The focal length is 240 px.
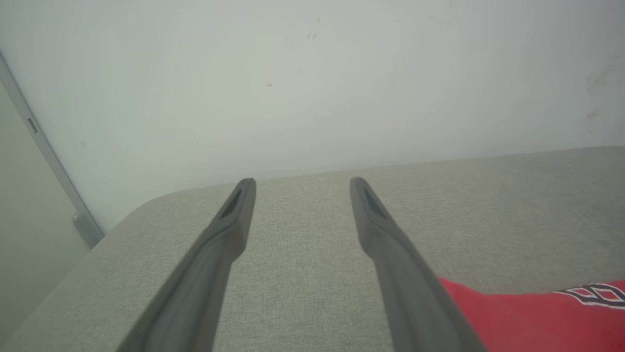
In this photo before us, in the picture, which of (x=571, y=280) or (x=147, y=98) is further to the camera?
(x=147, y=98)

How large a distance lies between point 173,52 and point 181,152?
0.245m

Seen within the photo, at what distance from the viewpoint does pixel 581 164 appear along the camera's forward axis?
392 millimetres

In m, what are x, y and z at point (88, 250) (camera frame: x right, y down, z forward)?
(-0.684, 0.251, 0.694)

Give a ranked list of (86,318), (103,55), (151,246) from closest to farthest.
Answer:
(86,318)
(151,246)
(103,55)

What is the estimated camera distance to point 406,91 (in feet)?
1.861

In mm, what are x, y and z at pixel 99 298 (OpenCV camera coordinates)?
(-249, 152, 263)

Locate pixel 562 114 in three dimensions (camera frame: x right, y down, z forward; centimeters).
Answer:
(66.2, -14.3, 60.6)

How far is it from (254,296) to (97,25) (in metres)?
0.640

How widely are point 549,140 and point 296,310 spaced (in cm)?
81.7

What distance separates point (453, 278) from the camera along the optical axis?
23.3 cm

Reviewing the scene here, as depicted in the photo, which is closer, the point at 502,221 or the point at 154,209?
the point at 502,221

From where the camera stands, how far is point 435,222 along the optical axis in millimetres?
304

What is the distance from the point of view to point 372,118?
59.5 centimetres

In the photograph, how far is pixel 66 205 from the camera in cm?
64.0

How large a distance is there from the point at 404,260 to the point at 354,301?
7.46 inches

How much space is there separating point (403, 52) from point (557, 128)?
49.8 centimetres

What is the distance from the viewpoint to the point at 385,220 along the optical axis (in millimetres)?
78

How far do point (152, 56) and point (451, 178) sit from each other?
654 millimetres

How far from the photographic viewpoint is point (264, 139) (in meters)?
0.611

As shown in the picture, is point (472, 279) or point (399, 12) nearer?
point (472, 279)

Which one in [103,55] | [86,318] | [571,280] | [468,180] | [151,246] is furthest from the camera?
[103,55]

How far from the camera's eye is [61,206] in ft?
2.058
